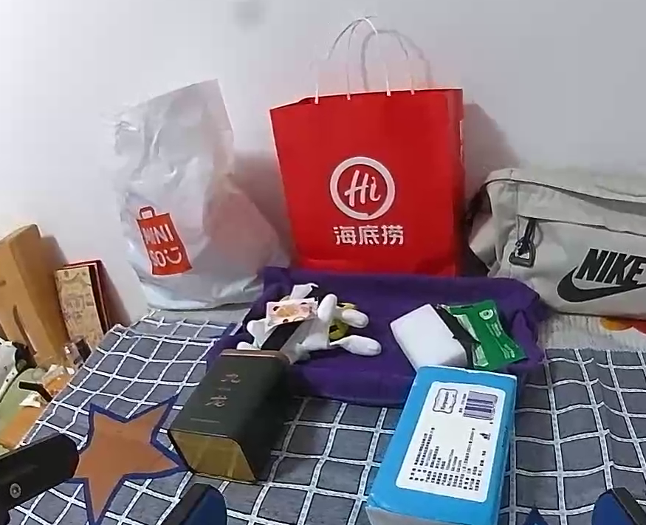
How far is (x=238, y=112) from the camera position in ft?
2.342

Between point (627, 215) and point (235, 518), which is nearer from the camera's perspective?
point (235, 518)

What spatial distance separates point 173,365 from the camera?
56.3 centimetres

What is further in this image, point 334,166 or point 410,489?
point 334,166

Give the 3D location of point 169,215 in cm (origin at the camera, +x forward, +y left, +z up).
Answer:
(58.2, 20.4, 6.8)

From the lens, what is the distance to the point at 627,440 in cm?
31.8

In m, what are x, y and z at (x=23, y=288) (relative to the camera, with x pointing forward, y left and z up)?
(0.924, 0.726, -0.015)

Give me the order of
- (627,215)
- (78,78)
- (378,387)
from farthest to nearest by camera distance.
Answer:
1. (78,78)
2. (627,215)
3. (378,387)

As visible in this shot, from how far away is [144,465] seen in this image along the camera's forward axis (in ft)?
1.337

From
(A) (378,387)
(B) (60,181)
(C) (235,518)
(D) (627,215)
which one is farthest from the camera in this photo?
(B) (60,181)

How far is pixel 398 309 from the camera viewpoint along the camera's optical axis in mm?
578

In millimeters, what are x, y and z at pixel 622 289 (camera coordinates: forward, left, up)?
(471, -363, -19)

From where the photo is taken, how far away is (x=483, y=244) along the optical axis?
57.1 cm

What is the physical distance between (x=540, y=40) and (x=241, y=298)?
55.4 cm

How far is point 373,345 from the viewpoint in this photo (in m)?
0.496

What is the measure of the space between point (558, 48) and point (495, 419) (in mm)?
509

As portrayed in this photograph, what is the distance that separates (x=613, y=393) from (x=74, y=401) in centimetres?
64.6

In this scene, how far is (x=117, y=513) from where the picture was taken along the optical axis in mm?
353

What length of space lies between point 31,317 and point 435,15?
1058 millimetres

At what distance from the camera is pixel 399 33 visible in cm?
58.9

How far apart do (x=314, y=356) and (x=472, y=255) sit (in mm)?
269

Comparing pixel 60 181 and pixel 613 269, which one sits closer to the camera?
pixel 613 269

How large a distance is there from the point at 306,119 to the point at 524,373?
397 millimetres
